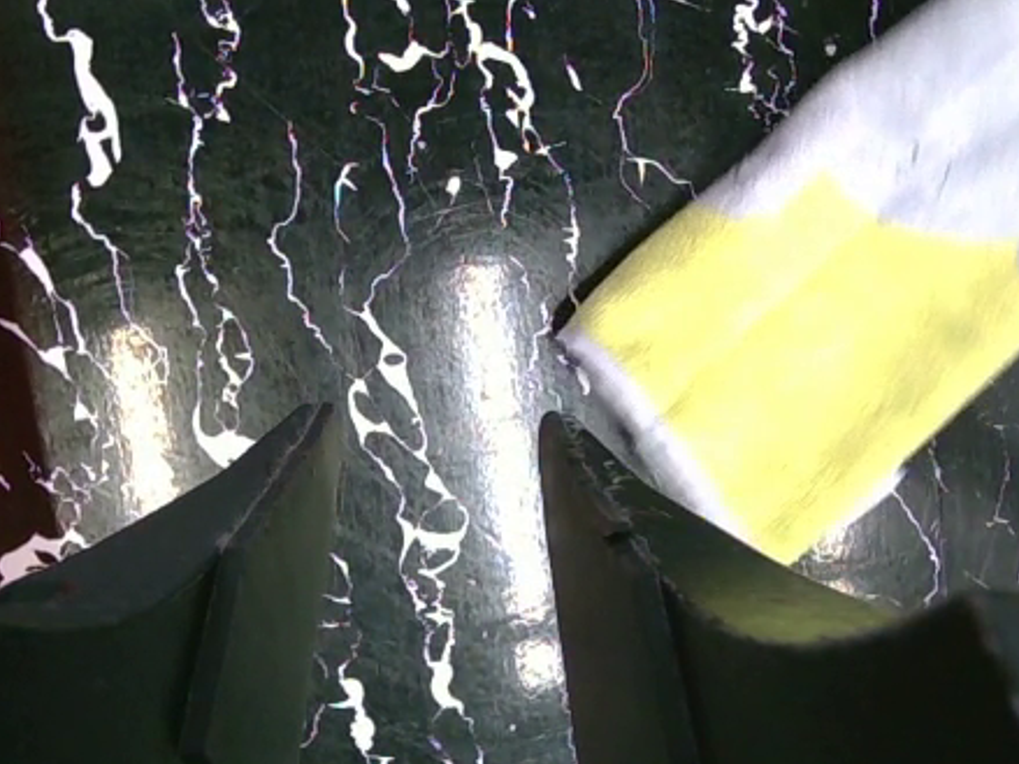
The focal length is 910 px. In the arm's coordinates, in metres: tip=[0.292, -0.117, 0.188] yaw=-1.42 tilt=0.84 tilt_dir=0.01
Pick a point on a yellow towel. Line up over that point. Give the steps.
Yellow towel: pixel (989, 161)
Where the gripper would land: (362, 356)
Gap right in the picture ≈ 0.221 m
Gap up in the picture ≈ 0.074 m
Picture right, in the arm's axes = (cos(yaw), sin(yaw)) = (cos(-1.42), sin(-1.42)) = (0.150, -0.989)
Picture up, in the arm's axes = (-sin(yaw), cos(yaw)) = (0.989, 0.150)
Move = gap right × picture right + gap up × picture up = 0.221 × (0.150, -0.989) + 0.074 × (0.989, 0.150) = (0.106, -0.207) m
Goal = tip + move = (0.292, -0.117) + (0.106, -0.207) = (0.398, -0.324) m
Distance to move = √(0.106² + (-0.207)²) = 0.233 m
Lined up to begin with (within 0.02 m)? 0.233 ≥ 0.02, so no
